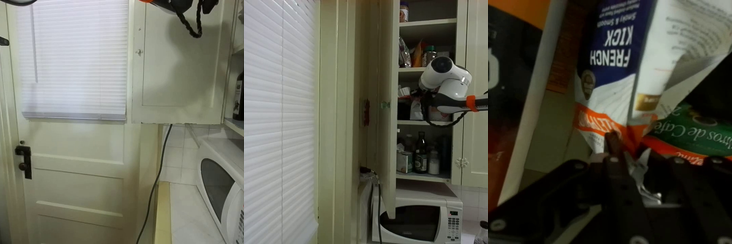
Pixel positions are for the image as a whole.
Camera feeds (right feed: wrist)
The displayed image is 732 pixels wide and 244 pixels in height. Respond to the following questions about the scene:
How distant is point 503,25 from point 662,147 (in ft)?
0.52

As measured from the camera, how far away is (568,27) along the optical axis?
0.965ft

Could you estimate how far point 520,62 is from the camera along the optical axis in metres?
0.14

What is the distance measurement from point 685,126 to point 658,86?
94 mm

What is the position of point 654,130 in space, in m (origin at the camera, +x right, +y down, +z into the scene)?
(0.038, 0.008, 0.229)

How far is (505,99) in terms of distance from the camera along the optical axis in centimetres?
13.9

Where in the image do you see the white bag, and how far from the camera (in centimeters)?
(651, 67), 13.4 centimeters

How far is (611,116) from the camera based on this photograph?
0.16 meters

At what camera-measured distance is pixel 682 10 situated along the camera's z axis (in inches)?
4.92

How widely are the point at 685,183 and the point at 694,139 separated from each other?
12.3 centimetres

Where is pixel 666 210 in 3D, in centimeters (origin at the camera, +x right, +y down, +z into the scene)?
(2.1, 3.3, 9.7)

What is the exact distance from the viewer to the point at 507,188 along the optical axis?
0.526ft

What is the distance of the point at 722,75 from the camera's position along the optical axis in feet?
0.81

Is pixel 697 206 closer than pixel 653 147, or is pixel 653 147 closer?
pixel 697 206

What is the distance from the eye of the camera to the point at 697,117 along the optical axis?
0.730ft

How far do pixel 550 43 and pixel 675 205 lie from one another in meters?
0.12

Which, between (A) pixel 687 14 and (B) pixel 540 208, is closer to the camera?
(B) pixel 540 208

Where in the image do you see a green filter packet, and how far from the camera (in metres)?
(698,132), 0.221 metres

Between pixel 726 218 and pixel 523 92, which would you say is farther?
pixel 523 92
